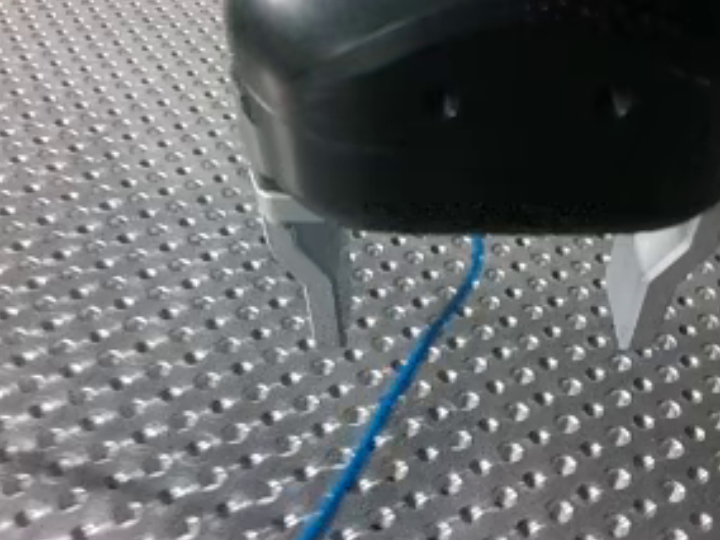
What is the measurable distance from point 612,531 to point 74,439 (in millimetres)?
193

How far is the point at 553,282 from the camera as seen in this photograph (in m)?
0.360

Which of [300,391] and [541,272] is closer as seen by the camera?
[300,391]

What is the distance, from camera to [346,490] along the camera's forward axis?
27.0cm

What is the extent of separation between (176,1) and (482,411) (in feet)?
1.386

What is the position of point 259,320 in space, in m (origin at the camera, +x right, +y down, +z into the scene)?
(-0.043, 0.022, 0.333)

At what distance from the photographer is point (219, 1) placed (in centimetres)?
59.0

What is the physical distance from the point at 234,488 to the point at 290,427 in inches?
1.25

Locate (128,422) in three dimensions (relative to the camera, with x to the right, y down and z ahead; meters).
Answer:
(-0.085, 0.056, 0.290)

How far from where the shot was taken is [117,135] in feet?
1.441

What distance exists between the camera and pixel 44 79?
1.586 feet

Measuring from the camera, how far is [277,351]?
1.055 ft

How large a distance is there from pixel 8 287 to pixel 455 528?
8.49 inches

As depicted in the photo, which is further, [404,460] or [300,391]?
[300,391]

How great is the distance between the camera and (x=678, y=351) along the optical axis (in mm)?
328

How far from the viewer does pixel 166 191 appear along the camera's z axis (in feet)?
1.327

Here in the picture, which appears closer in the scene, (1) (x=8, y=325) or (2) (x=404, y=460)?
(2) (x=404, y=460)

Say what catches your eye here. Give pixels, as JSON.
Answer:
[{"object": "blue cable", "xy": [404, 373]}]
